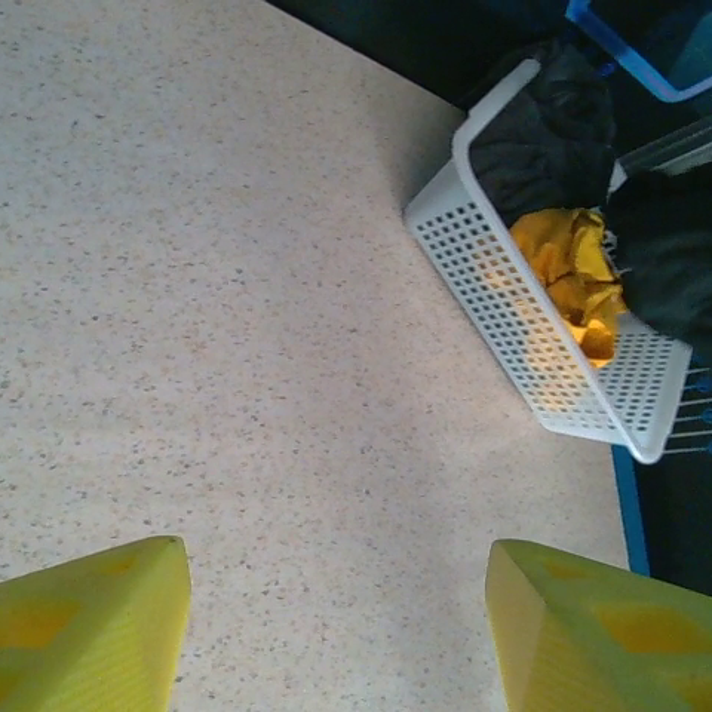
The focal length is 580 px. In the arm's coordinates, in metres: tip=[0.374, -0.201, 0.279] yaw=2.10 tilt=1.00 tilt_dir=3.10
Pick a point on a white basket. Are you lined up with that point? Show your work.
White basket: at (508, 297)
Spot straight below the gripper: (4, 546)
Gap right in the picture ≈ 0.338 m
Gap up in the picture ≈ 0.202 m
Picture right, in the arm's axes = (cos(yaw), sin(yaw)) = (cos(2.10), sin(2.10)) = (-0.505, 0.863)
Picture up, in the arm's axes = (-sin(yaw), cos(yaw)) = (-0.863, -0.505)
Move = gap right · picture right + gap up · picture up = 0.338 · (-0.505, 0.863) + 0.202 · (-0.863, -0.505) = (-0.345, 0.190) m
Goal = tip + move = (0.374, -0.201) + (-0.345, 0.190) = (0.029, -0.011) m
Length of the move = √((-0.345)² + 0.190²) = 0.394 m
Lined up (within 0.02 m)? 0.394 ≥ 0.02, so no
